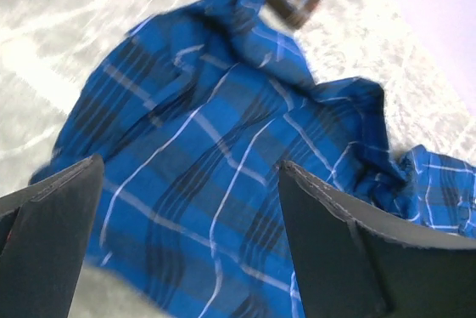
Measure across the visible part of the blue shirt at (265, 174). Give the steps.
True span ~ 32.8 cm
Opposite edges: (162, 309), (338, 80)
Apparent span = sqrt((338 - 162)**2 + (309 - 80)**2) = 289 px
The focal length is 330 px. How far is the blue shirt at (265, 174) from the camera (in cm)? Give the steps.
Depth = focal length * true span / apparent span = 330 * 32.8 / 289 = 37.5 cm
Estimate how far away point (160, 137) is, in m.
0.35
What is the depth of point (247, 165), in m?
0.42
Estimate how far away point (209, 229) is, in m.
0.38
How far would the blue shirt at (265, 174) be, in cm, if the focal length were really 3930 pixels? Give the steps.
Depth = focal length * true span / apparent span = 3930 * 32.8 / 289 = 446.0 cm
